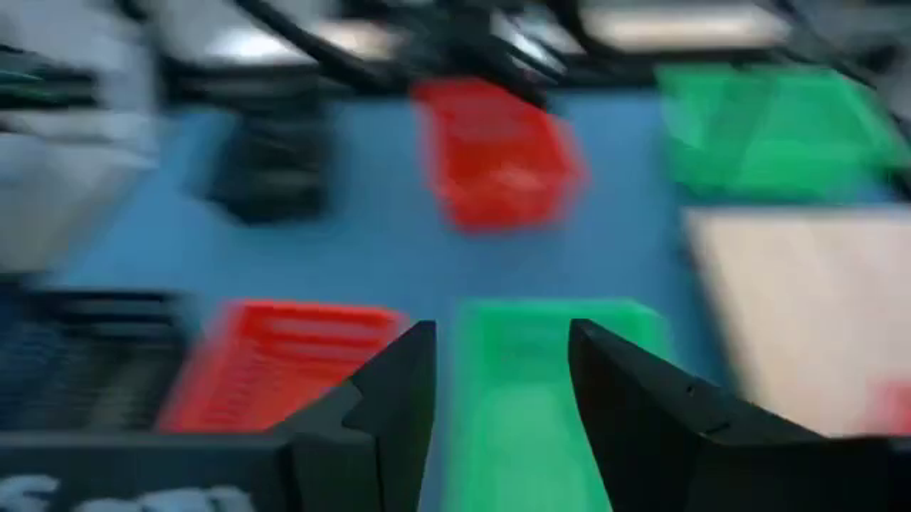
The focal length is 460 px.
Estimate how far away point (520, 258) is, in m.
0.376
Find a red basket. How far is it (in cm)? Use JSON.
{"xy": [507, 172], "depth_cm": 44.0}
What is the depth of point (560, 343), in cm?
29.4
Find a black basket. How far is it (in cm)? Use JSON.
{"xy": [93, 343], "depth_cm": 34.5}
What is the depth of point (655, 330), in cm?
27.0
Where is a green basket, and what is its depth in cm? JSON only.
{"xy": [783, 130], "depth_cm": 44.9}
